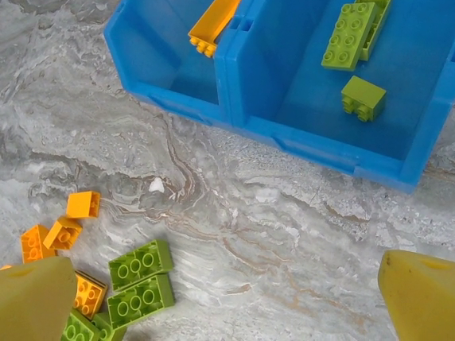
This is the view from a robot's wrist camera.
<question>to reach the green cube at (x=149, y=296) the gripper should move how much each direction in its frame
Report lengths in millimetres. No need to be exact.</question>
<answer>75 mm left / 190 mm down / 146 mm forward</answer>
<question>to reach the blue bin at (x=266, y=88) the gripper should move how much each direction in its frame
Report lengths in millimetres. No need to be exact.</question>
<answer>39 mm right / 1 mm up / 216 mm forward</answer>
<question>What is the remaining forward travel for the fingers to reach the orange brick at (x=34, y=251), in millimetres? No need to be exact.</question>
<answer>224 mm</answer>
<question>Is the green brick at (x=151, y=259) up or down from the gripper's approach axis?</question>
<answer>Down</answer>
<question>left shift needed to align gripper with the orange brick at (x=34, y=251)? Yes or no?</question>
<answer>Yes</answer>
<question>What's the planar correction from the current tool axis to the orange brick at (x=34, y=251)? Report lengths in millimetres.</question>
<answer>235 mm left / 205 mm down</answer>
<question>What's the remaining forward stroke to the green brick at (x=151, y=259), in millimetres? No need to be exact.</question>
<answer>174 mm</answer>
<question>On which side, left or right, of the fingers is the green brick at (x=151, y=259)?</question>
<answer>Left</answer>
